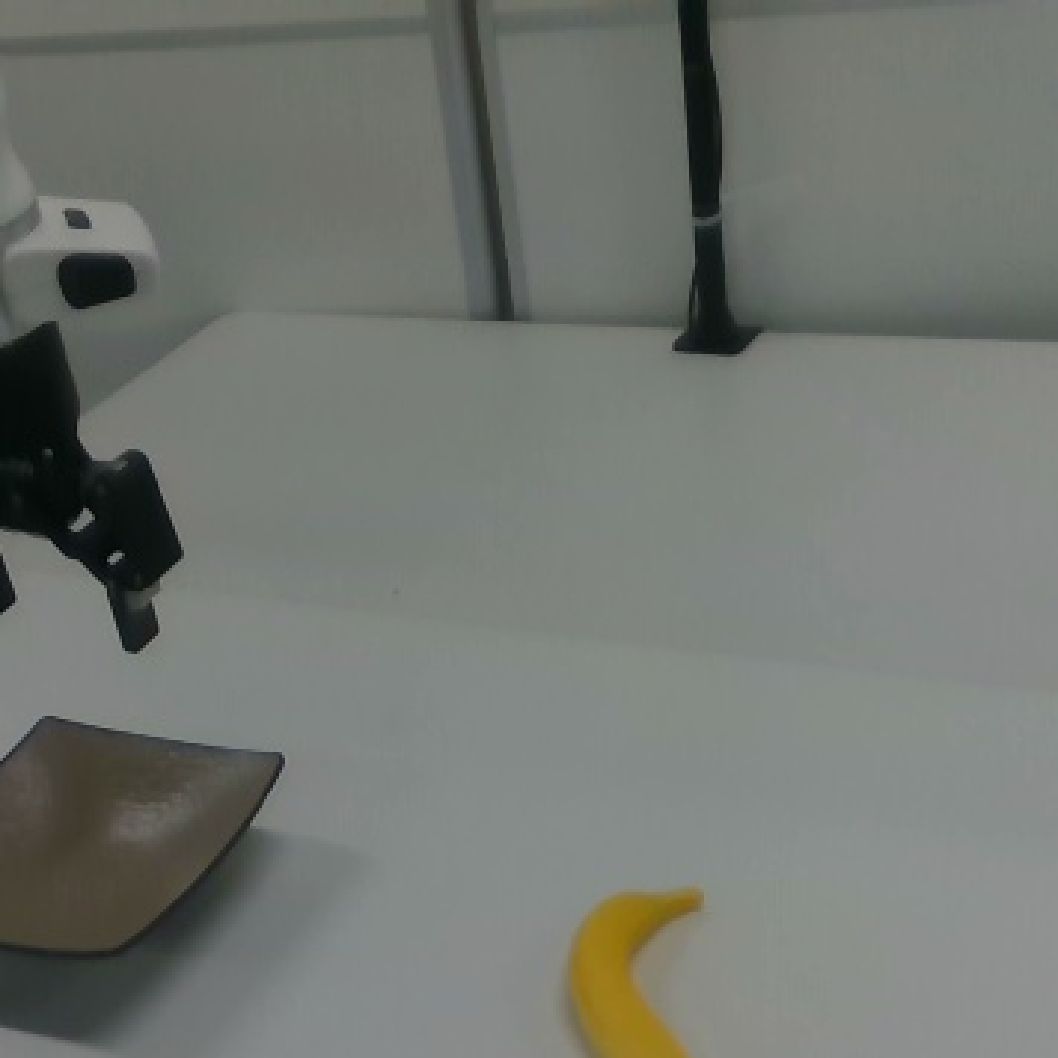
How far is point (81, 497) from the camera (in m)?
0.85
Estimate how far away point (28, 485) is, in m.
0.84
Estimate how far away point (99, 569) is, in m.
0.85
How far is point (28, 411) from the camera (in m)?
0.80
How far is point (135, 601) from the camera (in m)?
0.86
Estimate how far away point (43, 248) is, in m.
0.77
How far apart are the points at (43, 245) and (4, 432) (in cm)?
8.7
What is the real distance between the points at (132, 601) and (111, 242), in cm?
17.2
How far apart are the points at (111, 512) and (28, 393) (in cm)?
6.4
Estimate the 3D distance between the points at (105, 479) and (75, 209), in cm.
12.0
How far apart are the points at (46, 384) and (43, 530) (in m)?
0.07
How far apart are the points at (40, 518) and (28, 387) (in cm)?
6.8
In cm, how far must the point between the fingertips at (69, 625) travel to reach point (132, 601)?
6.2
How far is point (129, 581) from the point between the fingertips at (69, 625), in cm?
7.0
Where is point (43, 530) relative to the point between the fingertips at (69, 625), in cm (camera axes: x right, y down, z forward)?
0.2, -4.1, -6.3
